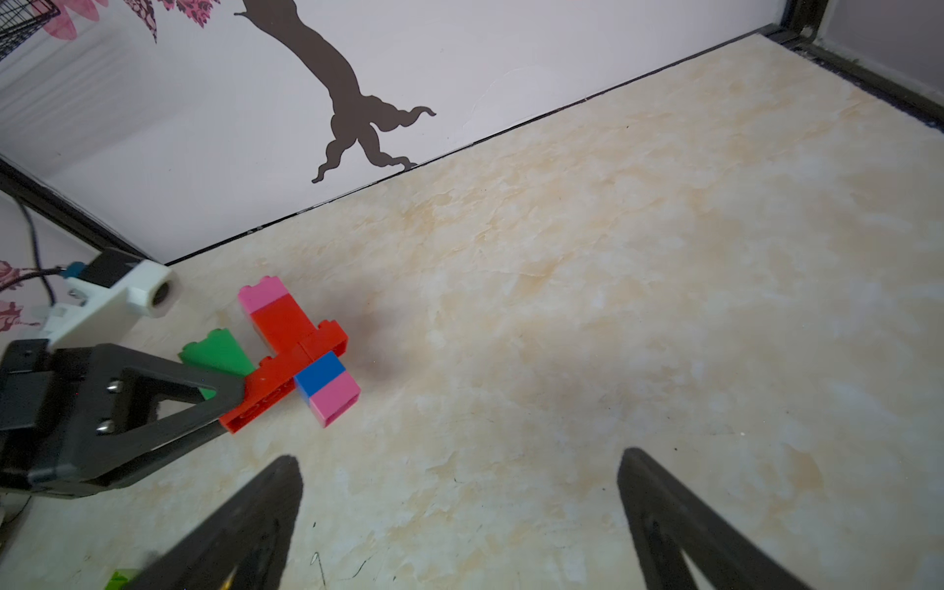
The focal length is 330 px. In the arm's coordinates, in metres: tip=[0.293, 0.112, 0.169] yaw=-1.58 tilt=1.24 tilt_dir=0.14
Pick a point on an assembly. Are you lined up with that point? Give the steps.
Assembly: at (302, 347)
Where the gripper would land, going straight down: (561, 547)
Error right in the image ≈ -0.155 m
Error up in the image ≈ 0.110 m
Image right, in the arm's axes = (cos(yaw), sin(yaw)) = (cos(-1.58), sin(-1.58)) = (-0.009, -1.000)
Image up, in the arm's axes = (-sin(yaw), cos(yaw)) = (1.000, -0.009)
Move = error right × image right + error up × image up = -0.155 × (-0.009, -1.000) + 0.110 × (1.000, -0.009) = (0.111, 0.154) m
Target = tip + move = (0.293, 0.112) + (0.111, 0.154) = (0.404, 0.266) m
Distance to move = √(0.111² + 0.154²) = 0.190 m
Lined up (within 0.02 m)? 0.190 ≥ 0.02, so no
